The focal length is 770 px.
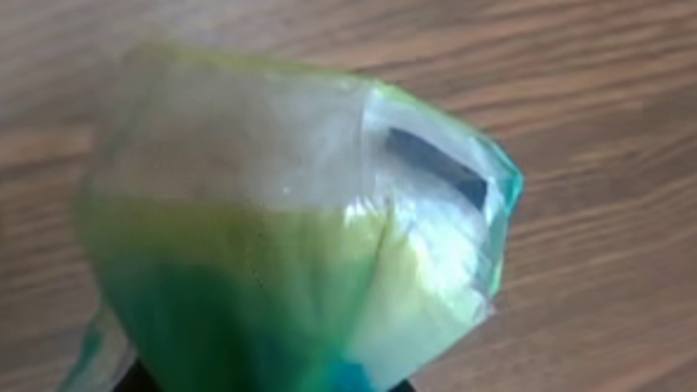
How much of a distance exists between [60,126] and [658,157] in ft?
0.803

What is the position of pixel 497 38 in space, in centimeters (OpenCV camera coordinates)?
(5.9, -6.3, 31.0)

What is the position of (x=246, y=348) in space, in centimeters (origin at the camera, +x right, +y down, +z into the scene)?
(-0.9, 1.3, 6.8)

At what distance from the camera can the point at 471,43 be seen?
0.307m

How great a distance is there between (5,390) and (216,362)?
23.6 centimetres

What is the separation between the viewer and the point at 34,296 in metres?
0.268

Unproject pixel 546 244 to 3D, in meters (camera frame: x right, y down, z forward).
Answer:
(0.080, 0.019, 0.328)

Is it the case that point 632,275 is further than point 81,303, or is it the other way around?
point 632,275

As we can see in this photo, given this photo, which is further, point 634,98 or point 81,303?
point 634,98

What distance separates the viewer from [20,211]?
26.3 centimetres

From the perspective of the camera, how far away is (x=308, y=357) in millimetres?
68

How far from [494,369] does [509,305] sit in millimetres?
26

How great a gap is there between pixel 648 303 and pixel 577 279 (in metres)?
0.036

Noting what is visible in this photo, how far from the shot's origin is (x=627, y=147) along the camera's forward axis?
0.334m

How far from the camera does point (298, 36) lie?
28.5 centimetres

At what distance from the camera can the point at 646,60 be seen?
332mm

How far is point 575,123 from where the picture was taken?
32.5 cm

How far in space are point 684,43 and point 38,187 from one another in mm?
269

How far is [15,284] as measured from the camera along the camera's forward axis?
0.872ft
